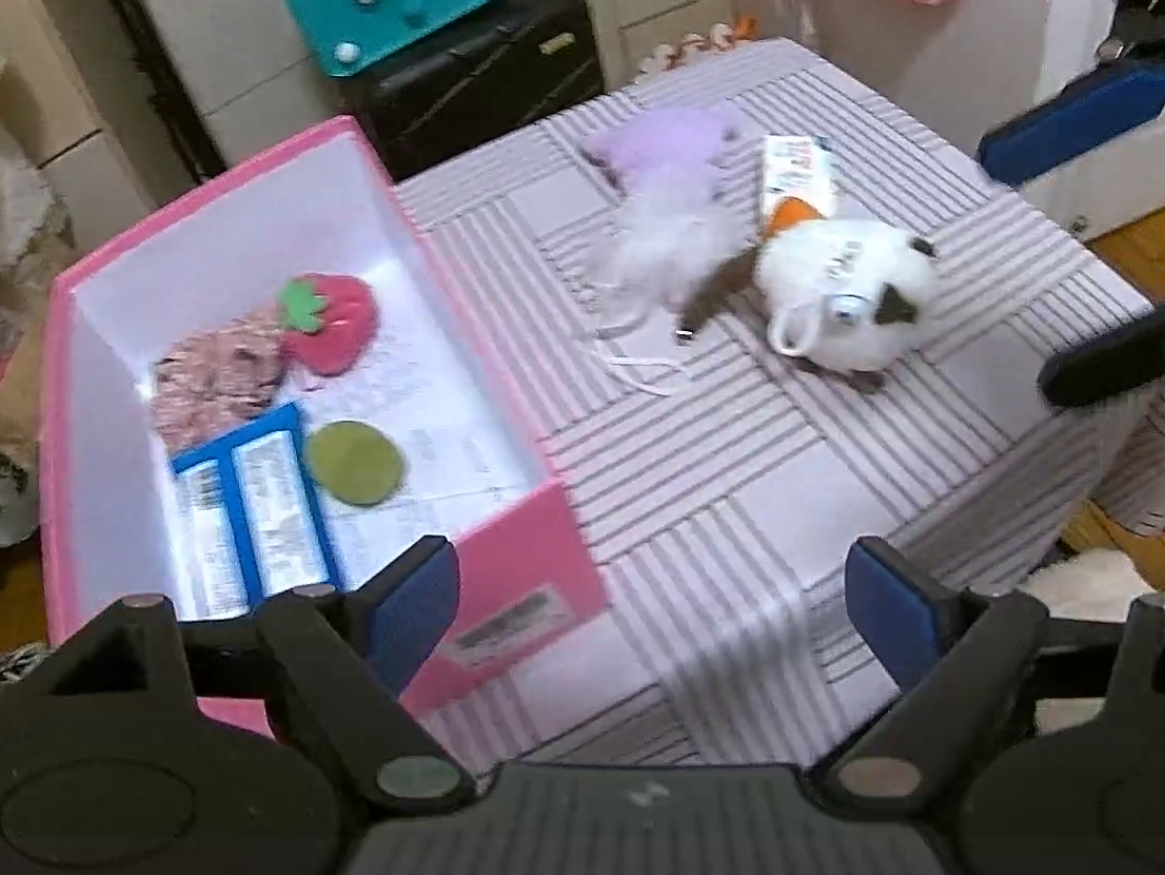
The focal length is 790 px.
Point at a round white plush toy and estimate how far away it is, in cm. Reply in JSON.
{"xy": [848, 288], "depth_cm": 34.2}
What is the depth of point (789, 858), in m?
0.048
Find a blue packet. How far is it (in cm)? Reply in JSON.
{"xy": [245, 488], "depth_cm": 35.9}
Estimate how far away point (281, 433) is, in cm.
37.8
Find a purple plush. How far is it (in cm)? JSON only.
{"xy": [678, 146], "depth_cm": 47.2}
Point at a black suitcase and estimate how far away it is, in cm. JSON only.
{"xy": [520, 60], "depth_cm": 100.3}
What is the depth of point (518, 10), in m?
0.985
